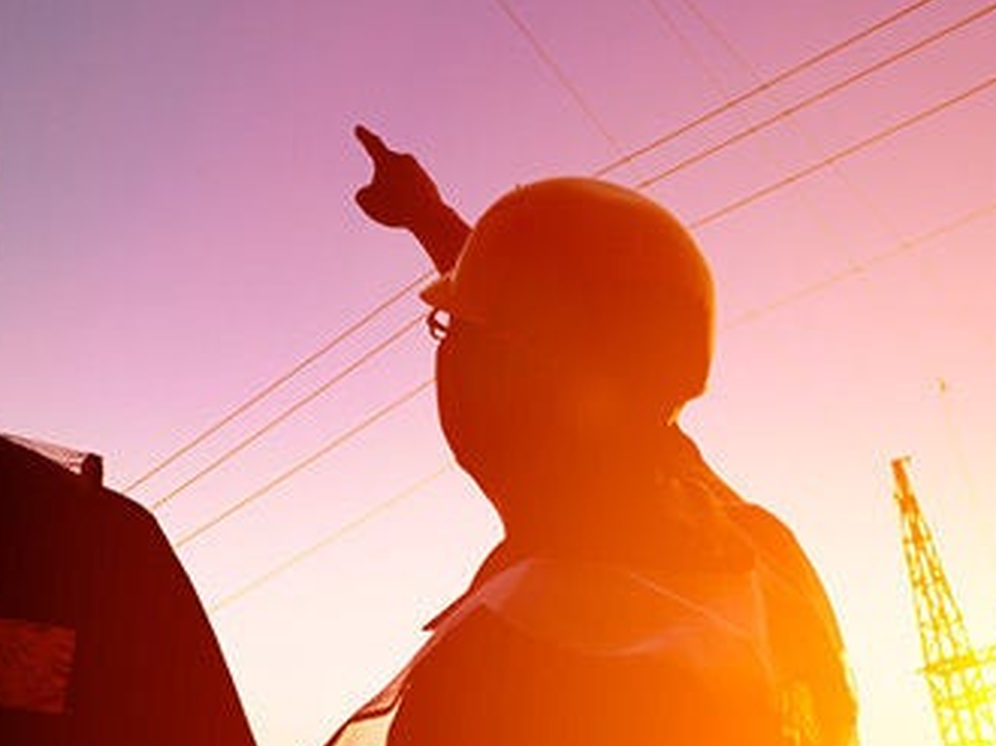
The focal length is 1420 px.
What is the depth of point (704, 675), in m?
1.026
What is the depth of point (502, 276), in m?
1.405
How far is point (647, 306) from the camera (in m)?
1.372
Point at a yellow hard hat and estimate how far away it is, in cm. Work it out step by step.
Location: (590, 282)
Opposite edges: (469, 240), (713, 324)
Size in pixels = √((713 - 469)² + (324 - 240)²) = 258 px
Actual size ≈ 25.3 cm
Depth = focal length · actual size / size in pixels = 1420 · 25.3 / 258 = 139.2 cm
